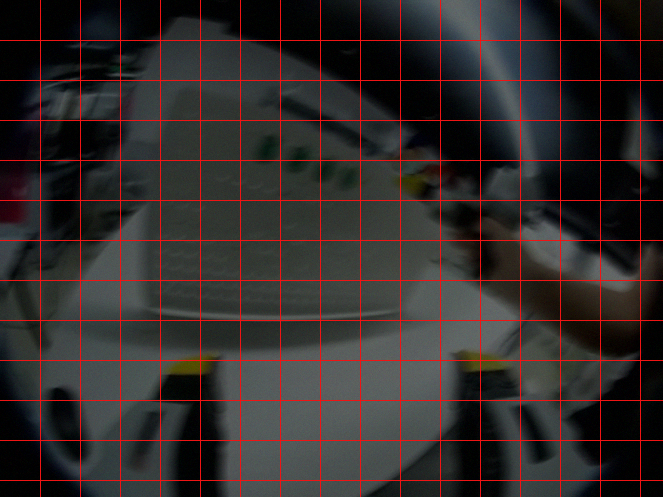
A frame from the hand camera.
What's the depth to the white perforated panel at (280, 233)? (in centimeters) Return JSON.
{"answer_cm": 36.3}
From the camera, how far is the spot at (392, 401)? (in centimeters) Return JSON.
{"answer_cm": 32.9}
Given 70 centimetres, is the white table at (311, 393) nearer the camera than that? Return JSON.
{"answer": true}
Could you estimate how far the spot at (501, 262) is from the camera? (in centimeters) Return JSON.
{"answer_cm": 18.9}
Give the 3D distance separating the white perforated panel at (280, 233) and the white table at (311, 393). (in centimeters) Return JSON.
{"answer_cm": 27.0}
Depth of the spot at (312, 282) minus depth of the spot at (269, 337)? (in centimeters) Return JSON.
{"answer_cm": 6.0}
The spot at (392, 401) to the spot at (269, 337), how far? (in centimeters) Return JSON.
{"answer_cm": 26.1}
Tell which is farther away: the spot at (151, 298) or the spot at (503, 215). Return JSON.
{"answer": "spot at (151, 298)"}
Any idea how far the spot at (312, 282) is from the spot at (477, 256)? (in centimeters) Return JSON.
{"answer_cm": 31.3}
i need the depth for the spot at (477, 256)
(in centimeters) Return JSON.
{"answer_cm": 24.6}
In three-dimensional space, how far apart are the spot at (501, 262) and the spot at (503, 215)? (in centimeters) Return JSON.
{"answer_cm": 5.7}
